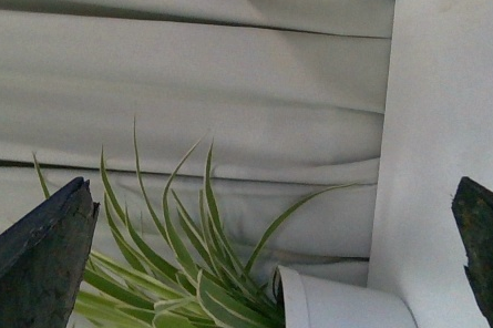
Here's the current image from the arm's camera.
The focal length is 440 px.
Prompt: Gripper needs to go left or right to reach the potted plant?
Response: Left

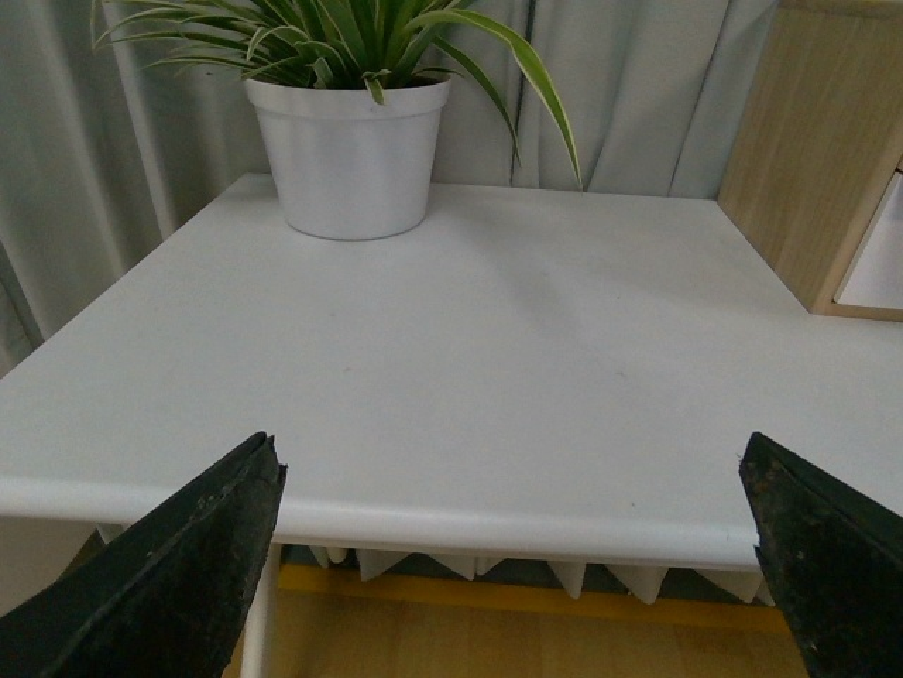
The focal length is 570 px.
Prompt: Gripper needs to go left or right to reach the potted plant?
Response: Left

